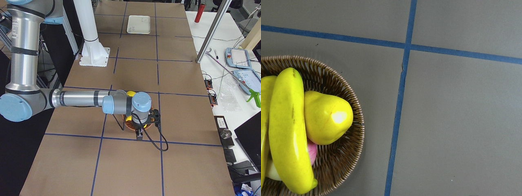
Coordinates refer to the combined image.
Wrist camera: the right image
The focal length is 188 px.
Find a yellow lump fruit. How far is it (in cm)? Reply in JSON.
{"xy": [326, 117], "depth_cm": 25.9}
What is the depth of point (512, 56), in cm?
33.1
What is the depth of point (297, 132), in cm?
23.9
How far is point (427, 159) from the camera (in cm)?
33.9
